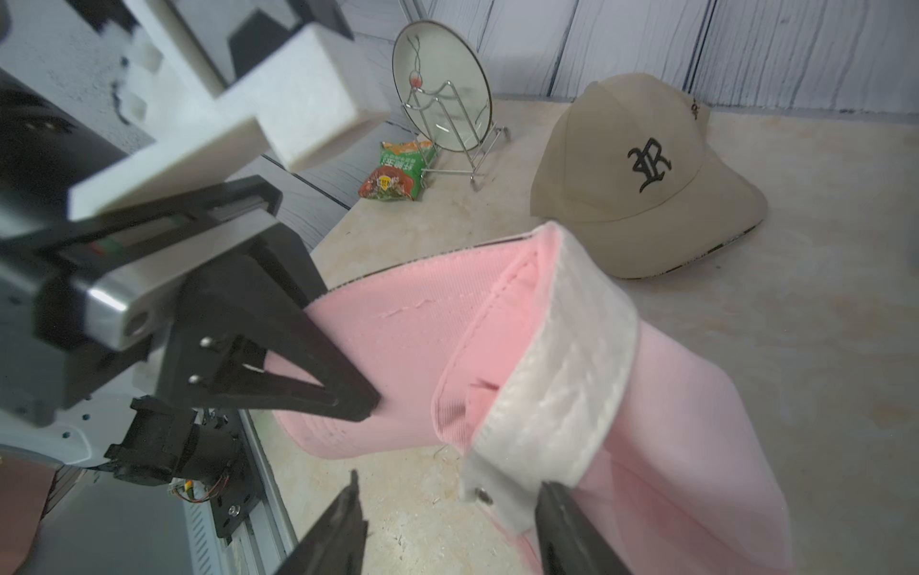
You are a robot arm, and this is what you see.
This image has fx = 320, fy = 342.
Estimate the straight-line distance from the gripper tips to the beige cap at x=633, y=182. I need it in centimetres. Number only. 34.5
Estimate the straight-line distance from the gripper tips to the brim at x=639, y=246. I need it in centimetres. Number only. 33.9
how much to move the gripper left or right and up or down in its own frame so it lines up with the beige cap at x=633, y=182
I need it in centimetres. right 18.3, then up 4.6
